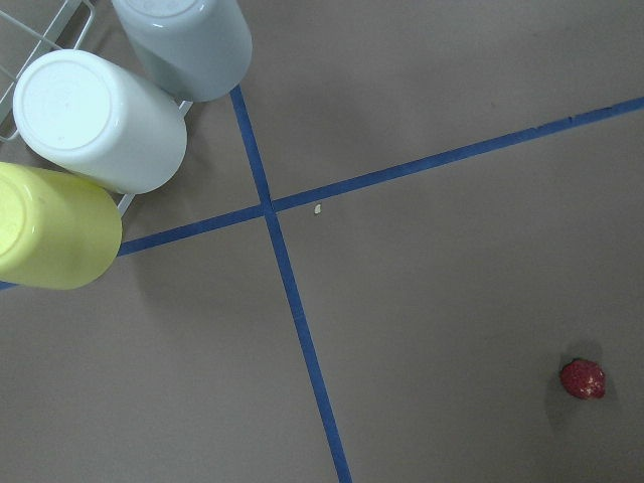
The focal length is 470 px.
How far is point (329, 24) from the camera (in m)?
0.397
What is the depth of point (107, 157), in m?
0.246
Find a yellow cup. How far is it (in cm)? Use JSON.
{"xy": [61, 230], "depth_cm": 24.9}
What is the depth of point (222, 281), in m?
0.385
